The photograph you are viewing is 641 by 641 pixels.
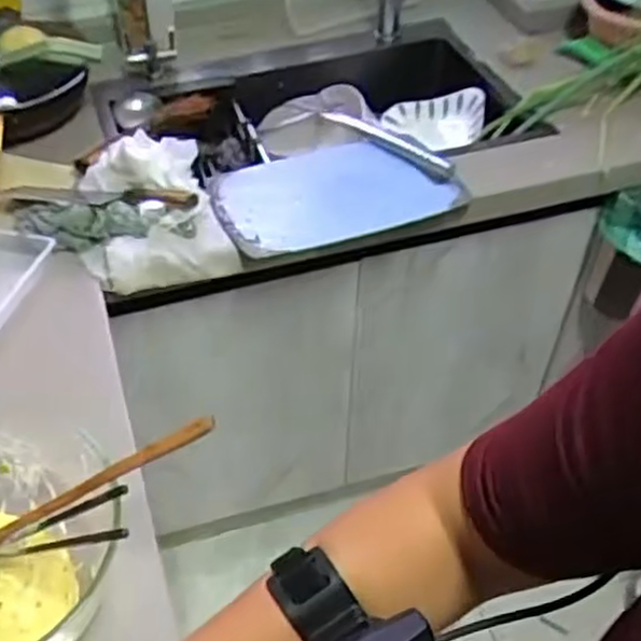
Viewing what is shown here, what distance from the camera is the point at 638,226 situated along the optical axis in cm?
118.7

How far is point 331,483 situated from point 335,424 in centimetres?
18.2

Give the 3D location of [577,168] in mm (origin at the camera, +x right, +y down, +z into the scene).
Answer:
(369, -215, 1185)

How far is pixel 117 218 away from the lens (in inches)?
40.49

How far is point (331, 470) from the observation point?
4.774ft

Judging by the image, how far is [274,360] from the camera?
1.24 metres

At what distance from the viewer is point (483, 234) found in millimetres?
1228

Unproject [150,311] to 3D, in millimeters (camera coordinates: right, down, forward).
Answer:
(-242, -11, 1079)

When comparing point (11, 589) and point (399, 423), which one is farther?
point (399, 423)

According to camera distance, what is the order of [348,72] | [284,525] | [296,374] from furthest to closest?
[284,525] > [348,72] > [296,374]

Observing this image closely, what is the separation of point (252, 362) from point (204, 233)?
0.26 metres

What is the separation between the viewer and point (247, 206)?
1113 millimetres

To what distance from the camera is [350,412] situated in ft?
4.49

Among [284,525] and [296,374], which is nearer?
[296,374]

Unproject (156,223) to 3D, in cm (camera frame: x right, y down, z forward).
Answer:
(-22.0, -12.8, 103.3)

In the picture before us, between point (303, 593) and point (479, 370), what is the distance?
1050 millimetres

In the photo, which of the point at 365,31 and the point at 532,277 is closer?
the point at 532,277

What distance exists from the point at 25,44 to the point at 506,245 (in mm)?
801

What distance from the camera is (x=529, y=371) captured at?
1.44 metres

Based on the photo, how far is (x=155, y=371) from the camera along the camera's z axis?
3.761ft

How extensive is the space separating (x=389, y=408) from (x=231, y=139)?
0.54 meters

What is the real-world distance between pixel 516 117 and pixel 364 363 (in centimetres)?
45.0

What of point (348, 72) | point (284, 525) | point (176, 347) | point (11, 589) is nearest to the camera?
point (11, 589)
